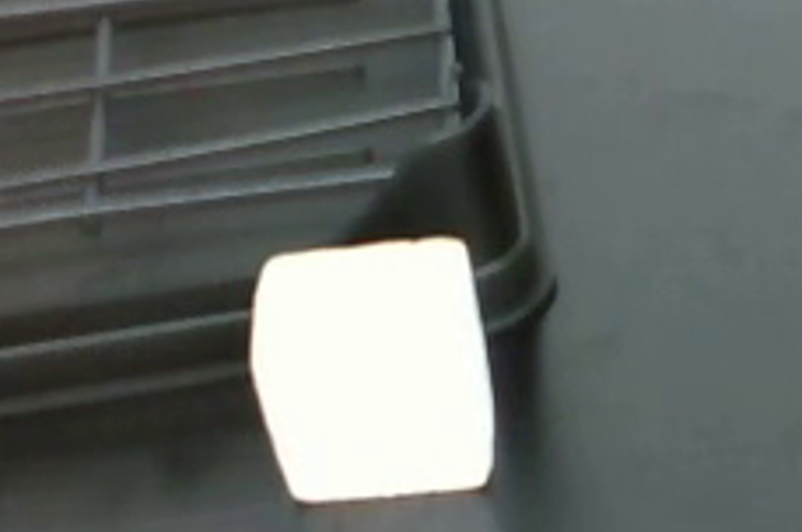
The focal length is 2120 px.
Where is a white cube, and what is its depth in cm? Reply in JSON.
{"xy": [369, 362], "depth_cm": 37.1}
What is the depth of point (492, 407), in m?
0.382
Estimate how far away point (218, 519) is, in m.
0.366
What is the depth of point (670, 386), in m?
0.384
